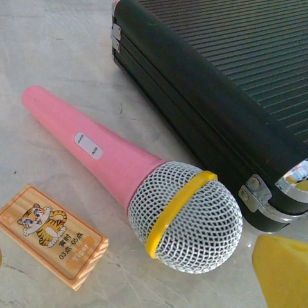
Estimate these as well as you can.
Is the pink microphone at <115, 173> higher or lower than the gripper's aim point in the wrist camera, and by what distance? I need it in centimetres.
0.3 up
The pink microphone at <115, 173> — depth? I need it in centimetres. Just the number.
13.7
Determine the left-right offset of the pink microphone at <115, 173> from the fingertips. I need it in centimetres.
0.5 left
